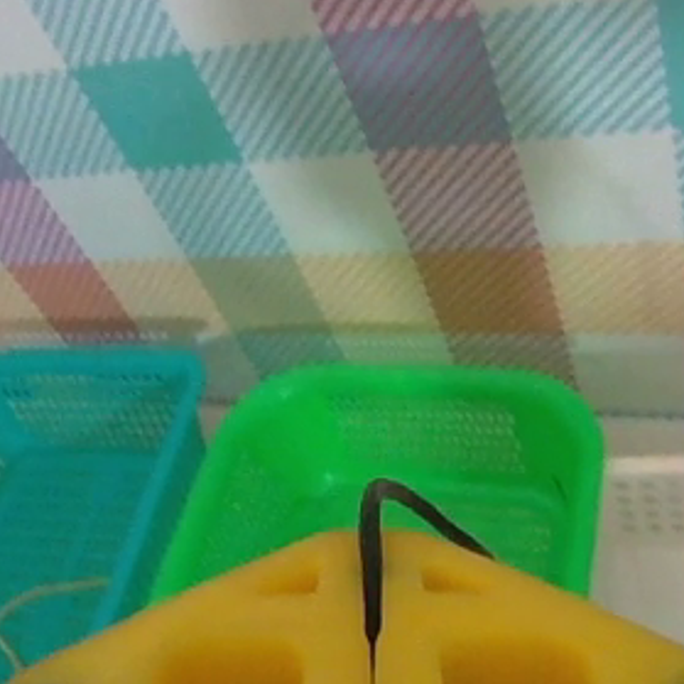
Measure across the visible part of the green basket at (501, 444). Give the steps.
Actual size ≈ 26.4 cm
Edges: (196, 482), (602, 477)
Size in pixels = √((602 - 196)² + (482 - 477)²) = 406 px
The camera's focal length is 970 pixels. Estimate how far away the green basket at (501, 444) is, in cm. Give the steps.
Depth = focal length × actual size / size in pixels = 970 × 26.4 / 406 = 63.1 cm
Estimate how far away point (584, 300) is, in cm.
63.5
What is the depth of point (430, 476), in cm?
69.6
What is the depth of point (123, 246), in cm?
72.0
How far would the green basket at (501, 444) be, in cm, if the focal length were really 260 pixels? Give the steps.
Depth = focal length × actual size / size in pixels = 260 × 26.4 / 406 = 16.9 cm
